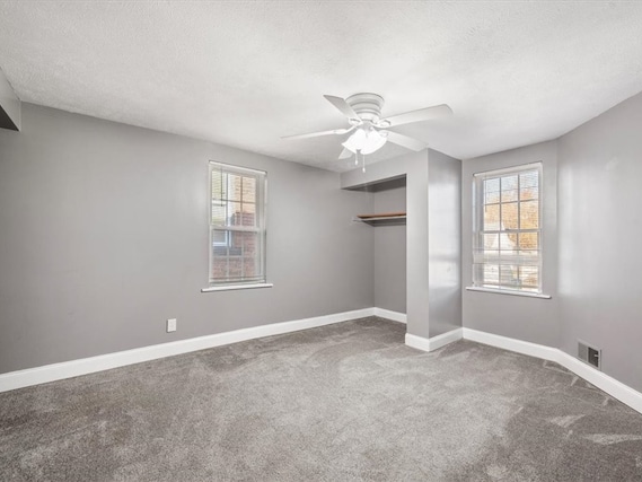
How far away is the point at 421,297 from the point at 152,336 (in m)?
3.14

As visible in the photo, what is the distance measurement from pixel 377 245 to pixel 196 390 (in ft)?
12.5

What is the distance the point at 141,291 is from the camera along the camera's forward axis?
3406 mm

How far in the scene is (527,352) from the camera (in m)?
3.78

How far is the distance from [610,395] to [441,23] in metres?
3.23

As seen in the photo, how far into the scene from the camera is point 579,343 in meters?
3.22

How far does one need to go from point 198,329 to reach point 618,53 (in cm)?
437

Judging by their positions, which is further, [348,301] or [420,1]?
[348,301]

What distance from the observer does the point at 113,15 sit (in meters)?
1.74

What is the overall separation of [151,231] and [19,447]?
2028 millimetres

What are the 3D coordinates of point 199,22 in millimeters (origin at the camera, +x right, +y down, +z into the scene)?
(-672, -1207, 1773)

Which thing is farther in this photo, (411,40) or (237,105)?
(237,105)

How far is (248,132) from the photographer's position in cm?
351

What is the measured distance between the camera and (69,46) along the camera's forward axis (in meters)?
2.03

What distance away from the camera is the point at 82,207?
10.1 feet

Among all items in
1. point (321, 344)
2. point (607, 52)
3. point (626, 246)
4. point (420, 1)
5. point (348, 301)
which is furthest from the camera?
point (348, 301)

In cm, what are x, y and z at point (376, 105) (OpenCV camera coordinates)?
(44, -108, 258)

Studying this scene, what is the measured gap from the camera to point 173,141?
3.62 m

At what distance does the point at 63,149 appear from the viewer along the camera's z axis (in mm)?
3005

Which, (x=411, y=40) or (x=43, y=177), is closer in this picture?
(x=411, y=40)

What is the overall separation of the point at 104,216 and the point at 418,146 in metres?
3.13

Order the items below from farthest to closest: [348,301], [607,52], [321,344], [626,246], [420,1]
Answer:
[348,301]
[321,344]
[626,246]
[607,52]
[420,1]

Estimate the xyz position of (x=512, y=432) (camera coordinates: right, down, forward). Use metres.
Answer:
(1.30, 1.30, 2.19)
